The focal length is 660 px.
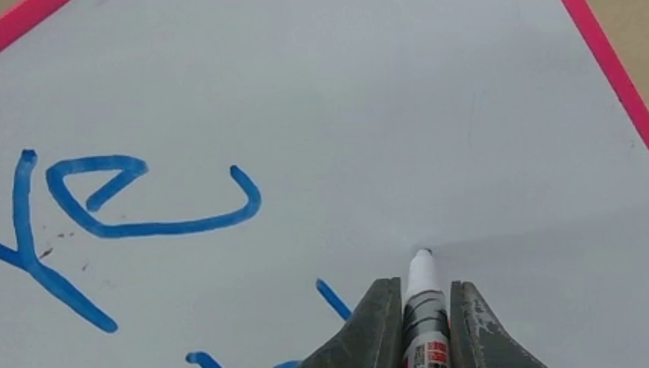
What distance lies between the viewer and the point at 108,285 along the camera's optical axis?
18.3 centimetres

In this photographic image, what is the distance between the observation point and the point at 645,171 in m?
0.19

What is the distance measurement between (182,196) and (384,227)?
5.4cm

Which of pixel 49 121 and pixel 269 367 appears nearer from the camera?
pixel 49 121

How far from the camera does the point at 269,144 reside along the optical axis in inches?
7.01

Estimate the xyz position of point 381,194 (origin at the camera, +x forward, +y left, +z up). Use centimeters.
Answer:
(18.4, -1.6, -0.3)

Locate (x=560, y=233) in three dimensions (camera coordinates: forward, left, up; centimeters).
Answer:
(19.2, -7.2, -1.5)

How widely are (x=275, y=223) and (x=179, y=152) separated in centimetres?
3.1

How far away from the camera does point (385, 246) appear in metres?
0.19

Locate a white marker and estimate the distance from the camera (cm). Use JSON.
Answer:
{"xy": [426, 336], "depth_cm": 11.5}

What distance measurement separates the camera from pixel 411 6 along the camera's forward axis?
0.564 feet

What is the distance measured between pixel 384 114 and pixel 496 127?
0.03m

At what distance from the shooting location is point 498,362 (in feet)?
0.30

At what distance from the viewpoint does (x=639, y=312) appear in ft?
0.66

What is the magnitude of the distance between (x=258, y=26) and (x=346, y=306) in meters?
0.08

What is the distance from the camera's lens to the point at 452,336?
0.372 ft
